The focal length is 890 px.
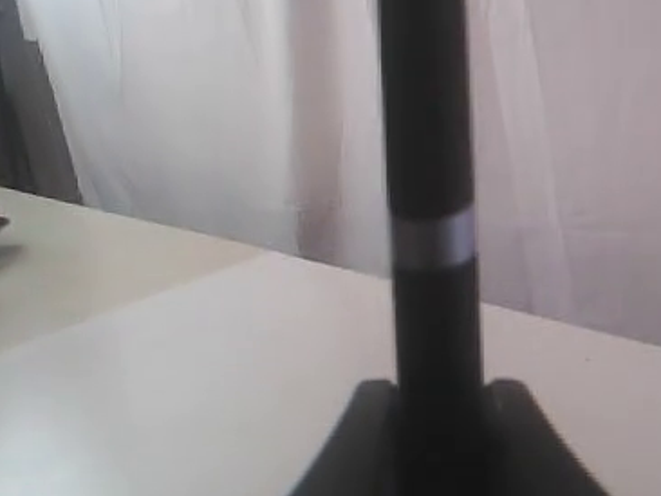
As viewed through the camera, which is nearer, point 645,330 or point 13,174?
point 645,330

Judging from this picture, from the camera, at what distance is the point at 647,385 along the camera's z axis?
27.78 inches

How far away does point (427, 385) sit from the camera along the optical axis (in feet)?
0.323

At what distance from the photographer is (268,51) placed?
1263mm

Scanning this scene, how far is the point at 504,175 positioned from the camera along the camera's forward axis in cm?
95.1

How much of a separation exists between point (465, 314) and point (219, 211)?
1.455 metres

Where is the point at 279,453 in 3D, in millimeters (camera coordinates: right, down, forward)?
(-38, 157, 699)

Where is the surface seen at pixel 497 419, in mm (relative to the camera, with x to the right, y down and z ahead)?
(19, 20, 102)

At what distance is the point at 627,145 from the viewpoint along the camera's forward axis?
802mm

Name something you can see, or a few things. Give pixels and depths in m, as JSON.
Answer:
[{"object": "brush", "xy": [427, 91], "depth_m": 0.090}]

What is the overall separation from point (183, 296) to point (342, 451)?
1063 millimetres

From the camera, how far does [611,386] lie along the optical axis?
2.338 feet

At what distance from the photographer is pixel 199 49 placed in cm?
142.3

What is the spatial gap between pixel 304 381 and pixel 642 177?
1.193 ft

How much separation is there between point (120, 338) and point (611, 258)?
21.41 inches

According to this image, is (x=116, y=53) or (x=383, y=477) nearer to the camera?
(x=383, y=477)

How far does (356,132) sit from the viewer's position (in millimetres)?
1151

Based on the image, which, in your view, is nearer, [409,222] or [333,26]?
[409,222]
